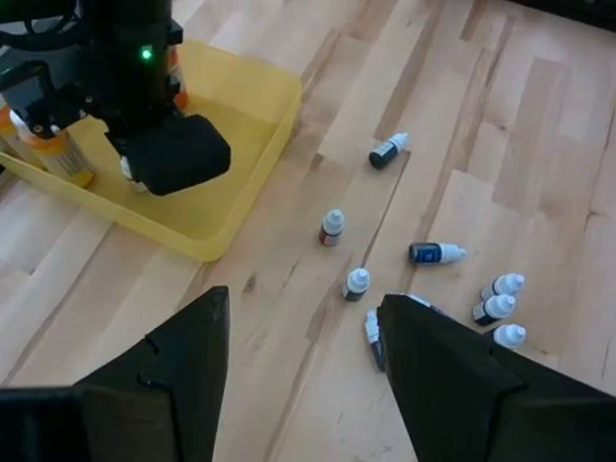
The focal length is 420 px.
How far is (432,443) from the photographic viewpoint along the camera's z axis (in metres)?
0.081

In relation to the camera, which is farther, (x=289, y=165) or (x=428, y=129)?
(x=428, y=129)

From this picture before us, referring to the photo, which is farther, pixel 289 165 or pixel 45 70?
pixel 289 165

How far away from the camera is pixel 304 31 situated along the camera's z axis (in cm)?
50.3

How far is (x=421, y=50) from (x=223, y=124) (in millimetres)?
252

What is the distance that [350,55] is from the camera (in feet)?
1.609

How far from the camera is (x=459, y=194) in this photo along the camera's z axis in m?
0.421

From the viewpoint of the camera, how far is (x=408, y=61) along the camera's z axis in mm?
494

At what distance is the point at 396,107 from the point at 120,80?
0.298m

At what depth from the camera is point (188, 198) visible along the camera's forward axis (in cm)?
39.3

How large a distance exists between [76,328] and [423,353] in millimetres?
336

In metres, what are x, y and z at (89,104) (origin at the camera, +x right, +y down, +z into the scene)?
(-0.141, -0.082, 0.257)

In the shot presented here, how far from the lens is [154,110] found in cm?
29.5

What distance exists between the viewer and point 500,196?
0.424 m

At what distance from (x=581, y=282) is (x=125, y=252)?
0.412m

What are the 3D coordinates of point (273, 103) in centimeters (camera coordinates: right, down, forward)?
(-3.5, -12.7, 41.6)

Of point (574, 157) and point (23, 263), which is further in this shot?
point (574, 157)

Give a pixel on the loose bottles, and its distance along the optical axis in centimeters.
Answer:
(427,254), 37.3 centimeters
